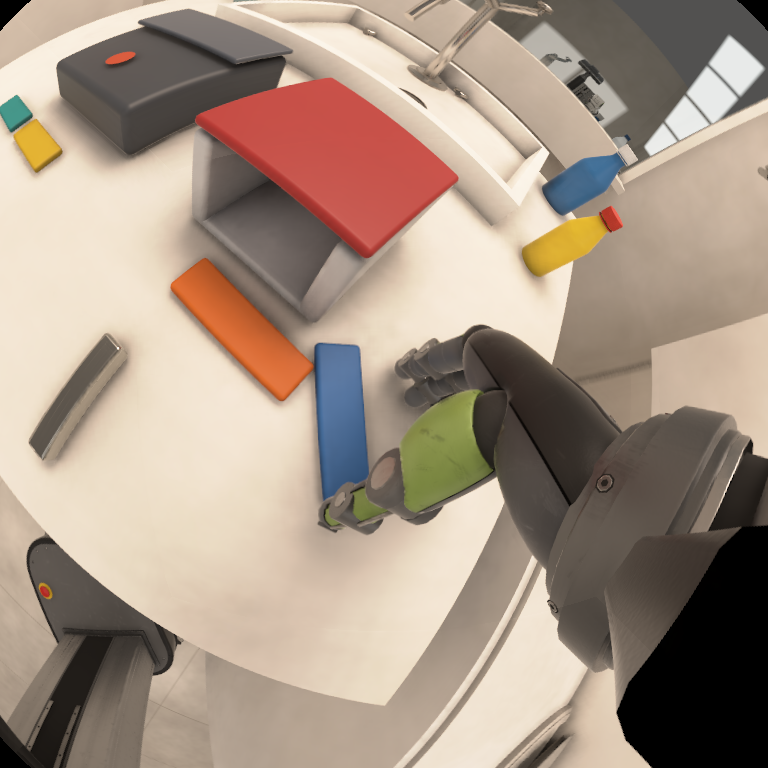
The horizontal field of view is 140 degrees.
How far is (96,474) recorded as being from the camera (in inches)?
4.52

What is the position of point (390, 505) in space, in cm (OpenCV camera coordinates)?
(0.2, 4.1, 10.1)

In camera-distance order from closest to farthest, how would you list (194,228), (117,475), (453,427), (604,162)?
(453,427) → (117,475) → (194,228) → (604,162)

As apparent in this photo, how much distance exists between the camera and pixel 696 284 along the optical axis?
714mm

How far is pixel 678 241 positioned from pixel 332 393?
126.4 cm

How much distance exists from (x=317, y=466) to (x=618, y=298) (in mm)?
1348

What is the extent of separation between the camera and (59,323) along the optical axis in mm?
113

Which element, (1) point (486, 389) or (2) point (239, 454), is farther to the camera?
(2) point (239, 454)

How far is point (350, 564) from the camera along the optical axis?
17.5cm

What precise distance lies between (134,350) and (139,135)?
6.70 inches

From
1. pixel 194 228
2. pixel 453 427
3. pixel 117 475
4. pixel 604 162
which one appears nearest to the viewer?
pixel 453 427

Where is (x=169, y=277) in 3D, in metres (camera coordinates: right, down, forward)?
(-0.131, -0.065, 0.153)

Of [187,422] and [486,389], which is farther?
[187,422]

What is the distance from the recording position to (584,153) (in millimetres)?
538

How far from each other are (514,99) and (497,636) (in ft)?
3.440

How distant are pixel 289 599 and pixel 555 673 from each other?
41.2cm

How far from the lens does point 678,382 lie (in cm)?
52.3

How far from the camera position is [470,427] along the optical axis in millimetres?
86

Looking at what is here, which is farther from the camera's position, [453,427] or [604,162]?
[604,162]

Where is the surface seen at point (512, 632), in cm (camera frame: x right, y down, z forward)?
(12.9, 25.0, 22.8)

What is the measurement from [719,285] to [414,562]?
1.388 meters

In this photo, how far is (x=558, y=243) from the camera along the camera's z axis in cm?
28.8

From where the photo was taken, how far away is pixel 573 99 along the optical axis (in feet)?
1.435
